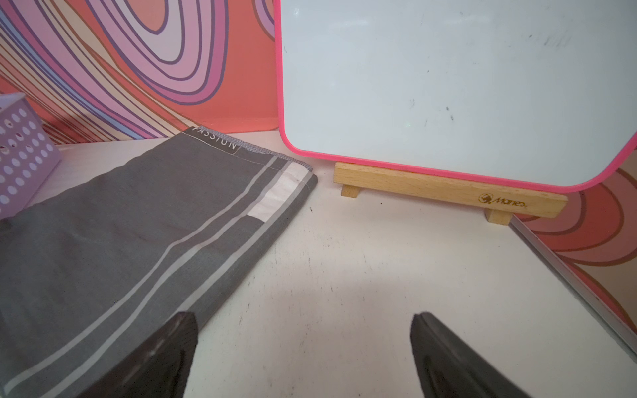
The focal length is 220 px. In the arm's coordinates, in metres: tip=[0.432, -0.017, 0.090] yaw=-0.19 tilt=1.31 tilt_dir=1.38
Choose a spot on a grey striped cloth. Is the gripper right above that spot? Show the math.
Grey striped cloth: at (144, 243)
Going straight down, the gripper lands at: (309, 377)
Gap right in the picture ≈ -0.147 m
Gap up in the picture ≈ 0.085 m
Picture right, in the arm's axes = (cos(yaw), sin(yaw)) = (cos(-0.19), sin(-0.19)) = (0.982, -0.189)
Picture up, in the arm's axes = (-sin(yaw), cos(yaw)) = (0.189, 0.982)
Move = gap right × picture right + gap up × picture up = -0.147 × (0.982, -0.189) + 0.085 × (0.189, 0.982) = (-0.128, 0.111) m
Goal = tip + move = (0.432, -0.017) + (-0.128, 0.111) = (0.304, 0.094) m
Distance to move = √((-0.128)² + 0.111²) = 0.169 m
Lined up (within 0.02 m)? 0.169 ≥ 0.02, so no
